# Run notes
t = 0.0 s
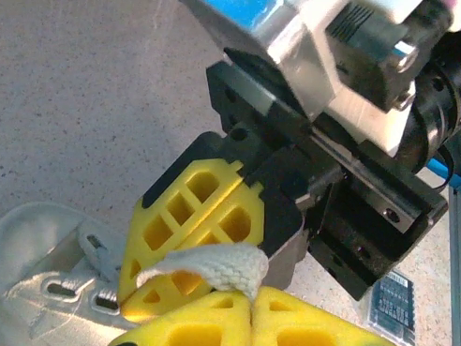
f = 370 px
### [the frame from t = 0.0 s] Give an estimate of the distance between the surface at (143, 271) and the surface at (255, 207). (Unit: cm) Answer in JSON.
{"result_cm": 4.4}

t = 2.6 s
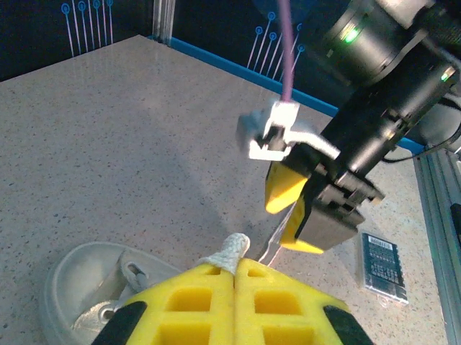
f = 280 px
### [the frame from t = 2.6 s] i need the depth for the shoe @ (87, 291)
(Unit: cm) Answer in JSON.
{"result_cm": 21.1}

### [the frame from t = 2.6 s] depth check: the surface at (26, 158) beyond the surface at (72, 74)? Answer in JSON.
{"result": false}

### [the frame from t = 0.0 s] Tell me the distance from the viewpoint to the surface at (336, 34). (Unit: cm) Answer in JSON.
{"result_cm": 7.2}

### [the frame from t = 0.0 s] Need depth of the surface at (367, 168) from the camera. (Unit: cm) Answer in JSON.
{"result_cm": 12.2}

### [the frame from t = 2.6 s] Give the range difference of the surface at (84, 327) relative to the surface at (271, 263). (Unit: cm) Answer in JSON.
{"result_cm": -12.7}

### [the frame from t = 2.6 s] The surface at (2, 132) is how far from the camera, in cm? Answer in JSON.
{"result_cm": 36.9}

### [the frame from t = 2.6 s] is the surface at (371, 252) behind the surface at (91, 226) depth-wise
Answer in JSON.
{"result": true}

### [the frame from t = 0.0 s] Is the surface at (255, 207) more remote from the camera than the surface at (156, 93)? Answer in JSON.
{"result": false}

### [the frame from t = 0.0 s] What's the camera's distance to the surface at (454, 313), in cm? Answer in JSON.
{"result_cm": 40.9}

